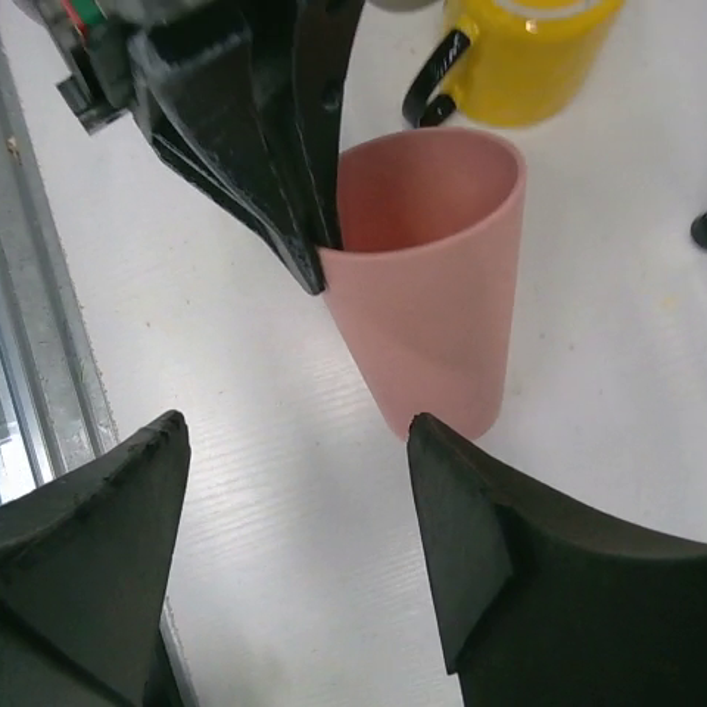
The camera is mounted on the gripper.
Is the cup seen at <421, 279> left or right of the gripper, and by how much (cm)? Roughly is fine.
Right: 4 centimeters

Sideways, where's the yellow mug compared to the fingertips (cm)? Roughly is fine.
Right: 10 centimeters

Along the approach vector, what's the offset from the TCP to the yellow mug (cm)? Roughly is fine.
21 centimeters

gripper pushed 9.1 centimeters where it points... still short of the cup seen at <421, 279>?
Nope

